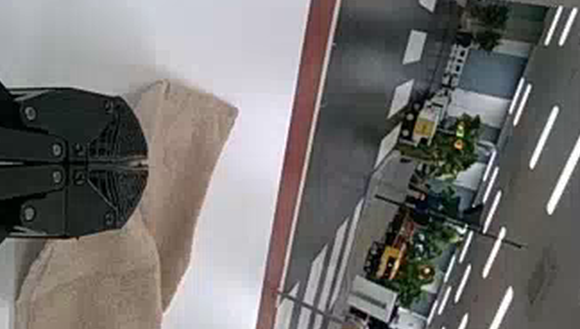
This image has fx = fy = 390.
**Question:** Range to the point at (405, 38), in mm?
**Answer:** 5989 mm

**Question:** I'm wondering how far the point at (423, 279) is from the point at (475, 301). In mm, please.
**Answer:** 1901 mm

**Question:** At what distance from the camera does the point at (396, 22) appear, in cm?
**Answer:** 509.5 cm

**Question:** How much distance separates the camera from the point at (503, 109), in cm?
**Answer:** 1332.0 cm

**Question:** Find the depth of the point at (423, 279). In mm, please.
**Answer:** 10632 mm

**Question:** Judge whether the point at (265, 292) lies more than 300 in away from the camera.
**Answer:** nope

